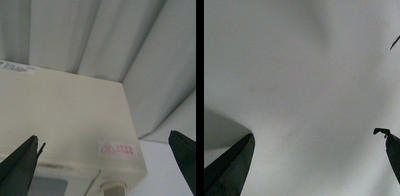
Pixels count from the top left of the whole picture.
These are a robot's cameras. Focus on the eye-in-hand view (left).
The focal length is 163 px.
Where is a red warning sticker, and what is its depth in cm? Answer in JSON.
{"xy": [118, 148], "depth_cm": 22.1}
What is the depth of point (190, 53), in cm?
30.5
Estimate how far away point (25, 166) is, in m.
0.082
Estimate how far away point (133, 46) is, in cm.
30.5
